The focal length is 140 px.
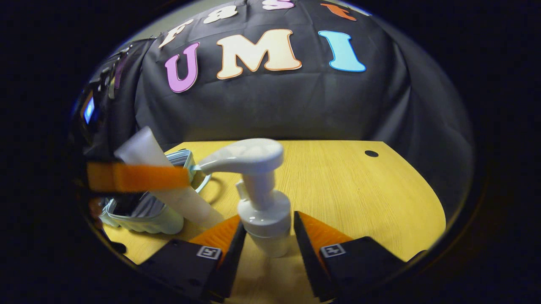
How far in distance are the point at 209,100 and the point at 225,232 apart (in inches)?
25.30

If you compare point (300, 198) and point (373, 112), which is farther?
point (373, 112)

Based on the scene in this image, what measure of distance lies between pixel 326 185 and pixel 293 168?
0.122 metres

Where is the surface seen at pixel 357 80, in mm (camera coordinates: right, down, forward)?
(382, -376, 412)

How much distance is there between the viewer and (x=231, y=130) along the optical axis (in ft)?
2.033

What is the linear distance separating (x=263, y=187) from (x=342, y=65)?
0.647 m

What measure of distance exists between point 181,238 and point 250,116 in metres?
0.561

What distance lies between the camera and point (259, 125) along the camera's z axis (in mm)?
590

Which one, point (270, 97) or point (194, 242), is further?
point (270, 97)

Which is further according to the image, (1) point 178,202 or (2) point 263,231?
(1) point 178,202

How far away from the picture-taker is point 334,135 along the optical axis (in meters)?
0.556

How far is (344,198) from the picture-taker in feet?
0.812

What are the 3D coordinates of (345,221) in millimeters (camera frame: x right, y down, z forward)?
(138, 136, 191)

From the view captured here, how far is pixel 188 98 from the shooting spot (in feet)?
1.795

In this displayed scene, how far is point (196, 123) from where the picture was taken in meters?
0.621

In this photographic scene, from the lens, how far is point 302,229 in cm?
10.7

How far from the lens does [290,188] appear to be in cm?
30.9
